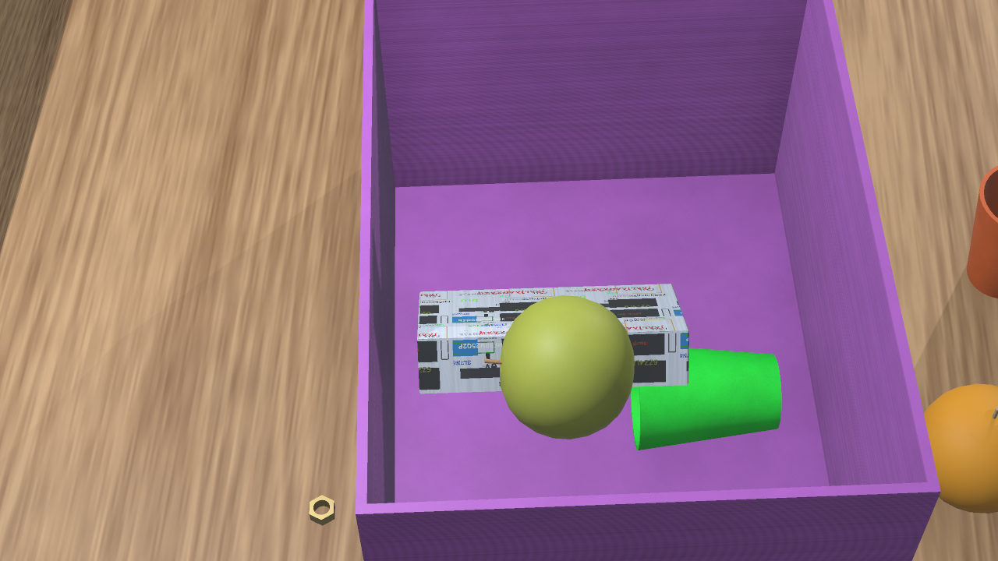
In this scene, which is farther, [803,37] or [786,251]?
[786,251]

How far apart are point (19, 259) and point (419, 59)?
1.110ft

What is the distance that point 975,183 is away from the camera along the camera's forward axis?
49.07 inches

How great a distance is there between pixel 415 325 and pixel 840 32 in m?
0.445

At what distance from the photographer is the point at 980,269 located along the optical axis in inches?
46.01

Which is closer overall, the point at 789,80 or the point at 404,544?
the point at 404,544

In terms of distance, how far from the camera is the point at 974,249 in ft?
3.821

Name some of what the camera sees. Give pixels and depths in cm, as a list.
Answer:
- cup [709, 400]: 106.3 cm

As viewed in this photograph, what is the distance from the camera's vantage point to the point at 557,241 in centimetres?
121.6

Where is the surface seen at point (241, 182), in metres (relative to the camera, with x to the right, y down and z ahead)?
(-0.197, -0.075, 1.257)

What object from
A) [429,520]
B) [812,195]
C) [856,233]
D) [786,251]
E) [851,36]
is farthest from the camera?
[851,36]

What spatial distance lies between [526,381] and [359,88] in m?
0.450

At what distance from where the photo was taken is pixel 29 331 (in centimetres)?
117.8

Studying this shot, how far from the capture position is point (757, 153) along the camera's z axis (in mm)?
1232

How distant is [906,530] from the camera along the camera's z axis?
877mm

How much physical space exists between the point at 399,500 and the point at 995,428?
0.385 m

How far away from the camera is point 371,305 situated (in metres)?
0.935

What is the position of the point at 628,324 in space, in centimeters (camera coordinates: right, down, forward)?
(8.0, 2.7, 102.1)
